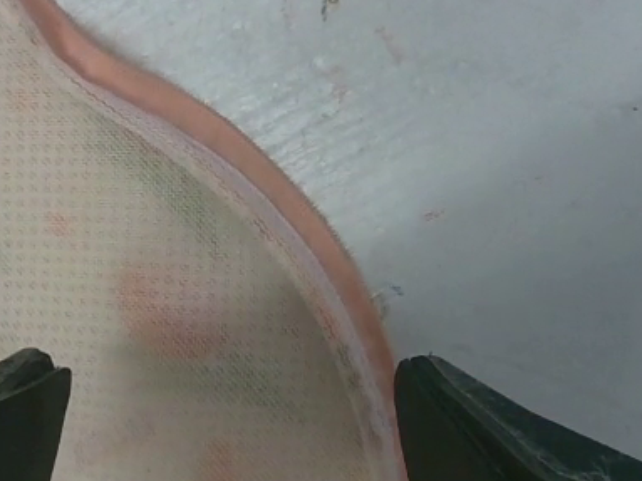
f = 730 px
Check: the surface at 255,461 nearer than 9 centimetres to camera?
no
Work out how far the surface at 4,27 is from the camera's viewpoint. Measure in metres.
0.178
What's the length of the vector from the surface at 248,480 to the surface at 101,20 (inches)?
4.7
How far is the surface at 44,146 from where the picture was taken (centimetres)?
17.8
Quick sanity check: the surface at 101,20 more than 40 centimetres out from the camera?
no
